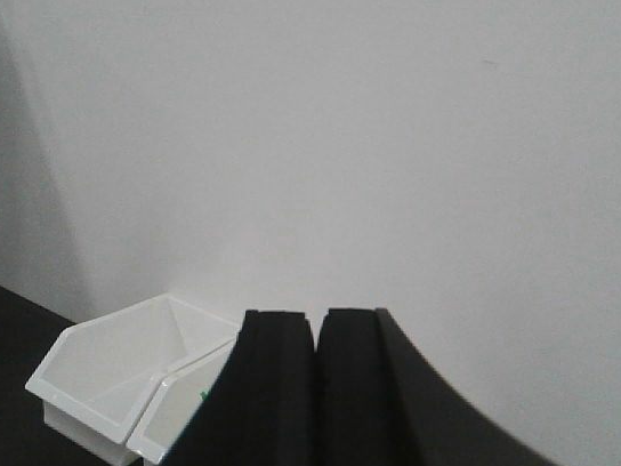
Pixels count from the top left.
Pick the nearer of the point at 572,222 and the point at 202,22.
From the camera's viewpoint, the closer of the point at 572,222 and the point at 202,22 is the point at 572,222.
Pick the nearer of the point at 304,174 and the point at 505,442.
From the camera's viewpoint, the closer of the point at 304,174 and the point at 505,442 is the point at 505,442.
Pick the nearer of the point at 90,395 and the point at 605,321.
From the camera's viewpoint, the closer of the point at 90,395 and the point at 605,321 is the point at 605,321.
